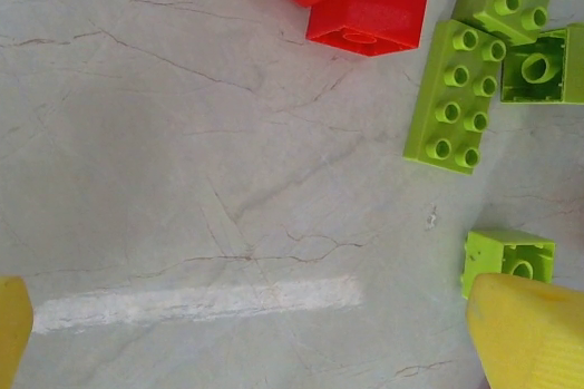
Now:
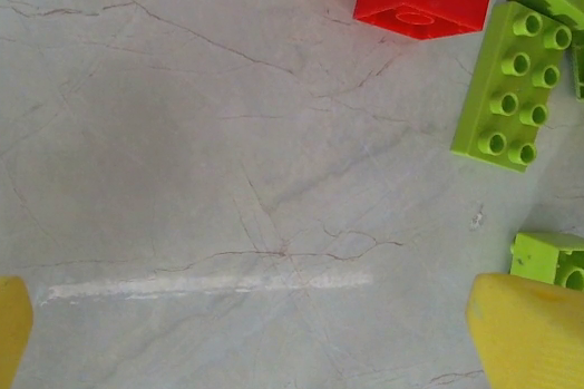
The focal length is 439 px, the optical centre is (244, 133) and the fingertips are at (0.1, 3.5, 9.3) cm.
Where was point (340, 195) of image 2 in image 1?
[301, 202]
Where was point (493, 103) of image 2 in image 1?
[438, 112]
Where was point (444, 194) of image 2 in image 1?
[398, 197]
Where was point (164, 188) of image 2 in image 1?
[135, 201]
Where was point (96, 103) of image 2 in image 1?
[70, 123]
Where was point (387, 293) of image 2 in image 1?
[349, 292]
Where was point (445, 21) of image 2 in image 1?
[385, 41]
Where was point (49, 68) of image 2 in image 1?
[25, 93]
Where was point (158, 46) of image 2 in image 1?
[126, 70]
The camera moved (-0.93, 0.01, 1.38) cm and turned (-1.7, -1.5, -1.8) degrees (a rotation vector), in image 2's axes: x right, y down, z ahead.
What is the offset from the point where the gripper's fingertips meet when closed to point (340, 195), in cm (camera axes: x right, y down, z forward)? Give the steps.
Same point in image 1: (301, 202)
Lens distortion: small
Corrected for the turn = (301, 202) rotated by (1.7, 1.5, 1.8) degrees = (310, 191)
Disparity in x = 310 − 340 = -30 px
Pixels from centre = 310 − 244 = 66 px
Depth = (focal length × move right − pixels from centre × move ahead) / disparity = (439 × (-0.93) − 66 × 1.38) / (-30) = (-408.27 − 91.08) / (-30) = -499.35 / (-30) = 16.6 cm
Right of the camera = (x − centre x) × depth / focal length = (340 − 244) × 16.6 / 439 = 3.6 cm
Down from the camera = (y − centre y) × depth / focal length = (195 − 133) × 16.6 / 439 = 2.3 cm
From the fingertips = (right, down, depth) − fingertips = (3.6, 2.3, 16.6) − (0.1, 3.5, 9.3) = (3.5, -1.2, 7.3) cm
Between the fingers? no
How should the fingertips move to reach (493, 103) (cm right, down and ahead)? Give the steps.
Same point in image 1: (438, 112)
Lens distortion: small
Corrected for the turn = (438, 112) rotated by (1.7, 1.5, 1.8) degrees = (453, 105)
Disparity in x = 453 − 493 = -40 px
Pixels from centre = 453 − 244 = 209 px
Depth = (focal length × move right − pixels from centre × move ahead) / disparity = (439 × (-0.93) − 209 × 1.38) / (-40) = (-408.27 − 288.42) / (-40) = -696.69 / (-40) = 17.4 cm
Right of the camera = (x − centre x) × depth / focal length = (493 − 244) × 17.4 / 439 = 9.9 cm
Down from the camera = (y − centre y) × depth / focal length = (103 − 133) × 17.4 / 439 = -1.2 cm
From the fingertips = (right, down, depth) − fingertips = (9.9, -1.2, 17.4) − (0.1, 3.5, 9.3) = (9.8, -4.7, 8.1) cm
Between the fingers? no
